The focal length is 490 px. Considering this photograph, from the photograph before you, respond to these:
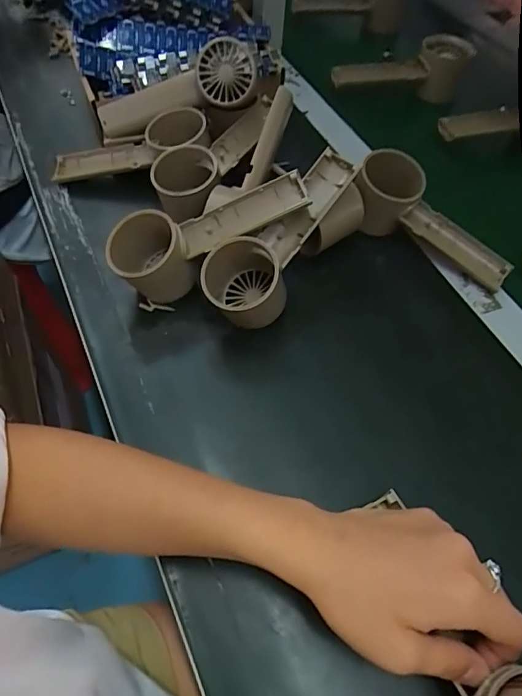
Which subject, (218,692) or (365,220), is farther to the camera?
(365,220)

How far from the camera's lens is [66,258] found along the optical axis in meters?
0.432

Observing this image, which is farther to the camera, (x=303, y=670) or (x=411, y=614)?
(x=303, y=670)

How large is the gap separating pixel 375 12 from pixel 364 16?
18 millimetres

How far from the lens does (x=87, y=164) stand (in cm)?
48.7

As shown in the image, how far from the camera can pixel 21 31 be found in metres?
0.716

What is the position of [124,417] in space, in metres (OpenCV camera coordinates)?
(-0.101, 0.052, 0.361)

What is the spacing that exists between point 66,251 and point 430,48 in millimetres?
491

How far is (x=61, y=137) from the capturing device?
601 millimetres

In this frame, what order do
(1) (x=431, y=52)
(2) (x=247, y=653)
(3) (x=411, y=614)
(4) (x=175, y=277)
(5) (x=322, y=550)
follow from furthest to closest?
(1) (x=431, y=52), (4) (x=175, y=277), (2) (x=247, y=653), (5) (x=322, y=550), (3) (x=411, y=614)

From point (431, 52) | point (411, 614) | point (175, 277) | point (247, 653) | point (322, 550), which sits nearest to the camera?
point (411, 614)

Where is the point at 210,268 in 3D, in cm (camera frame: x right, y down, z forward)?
(-3.9, -6.2, 37.8)

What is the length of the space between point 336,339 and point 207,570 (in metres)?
0.198

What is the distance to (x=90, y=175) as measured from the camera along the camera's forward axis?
48.3 cm

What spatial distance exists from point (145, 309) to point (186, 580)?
211 mm

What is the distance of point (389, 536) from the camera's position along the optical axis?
0.830ft

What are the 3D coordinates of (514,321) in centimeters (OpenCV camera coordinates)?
(21.5, -2.3, 41.3)

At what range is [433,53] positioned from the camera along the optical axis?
0.584m

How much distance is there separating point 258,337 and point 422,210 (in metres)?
0.195

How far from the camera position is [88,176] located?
48.3cm

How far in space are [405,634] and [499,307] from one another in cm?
29.1

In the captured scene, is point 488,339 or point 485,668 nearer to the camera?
point 485,668

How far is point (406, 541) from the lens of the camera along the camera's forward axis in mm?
248
